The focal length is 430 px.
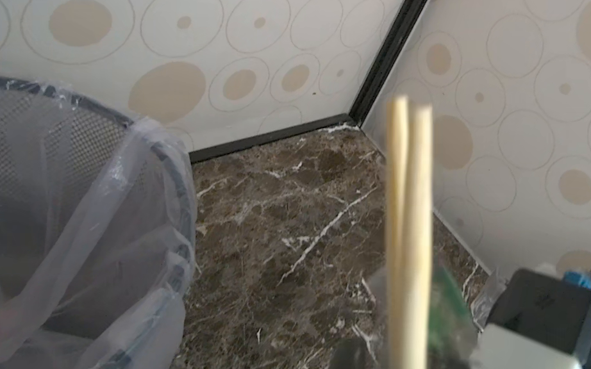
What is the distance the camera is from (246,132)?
2.637 ft

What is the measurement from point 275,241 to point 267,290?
0.075m

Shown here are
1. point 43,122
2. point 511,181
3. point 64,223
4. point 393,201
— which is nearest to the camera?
point 393,201

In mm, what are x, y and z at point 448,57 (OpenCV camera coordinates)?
(296, -230, 774)

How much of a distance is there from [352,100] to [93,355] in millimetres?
757

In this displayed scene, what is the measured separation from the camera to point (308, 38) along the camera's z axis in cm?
72.2

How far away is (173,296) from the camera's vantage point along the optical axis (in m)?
0.282

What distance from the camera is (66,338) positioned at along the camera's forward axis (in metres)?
0.426

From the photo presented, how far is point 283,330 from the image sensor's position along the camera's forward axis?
593 millimetres

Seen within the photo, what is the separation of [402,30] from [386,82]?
0.417 feet

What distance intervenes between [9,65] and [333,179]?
1.535ft

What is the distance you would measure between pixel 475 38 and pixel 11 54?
25.84 inches

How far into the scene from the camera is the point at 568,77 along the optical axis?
2.003 feet

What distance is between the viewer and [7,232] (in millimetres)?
414

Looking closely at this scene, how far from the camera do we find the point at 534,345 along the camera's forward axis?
12.4 cm

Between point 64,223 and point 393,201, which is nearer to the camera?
point 393,201

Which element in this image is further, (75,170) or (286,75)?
(286,75)

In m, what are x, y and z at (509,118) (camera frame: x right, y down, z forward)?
(0.387, -0.108, 0.711)

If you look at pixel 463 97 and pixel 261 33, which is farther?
pixel 463 97

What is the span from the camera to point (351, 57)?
828mm

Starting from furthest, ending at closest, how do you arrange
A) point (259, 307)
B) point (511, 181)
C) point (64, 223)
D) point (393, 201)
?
1. point (511, 181)
2. point (259, 307)
3. point (64, 223)
4. point (393, 201)

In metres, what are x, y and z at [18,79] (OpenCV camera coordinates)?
(-0.187, -0.073, 0.348)
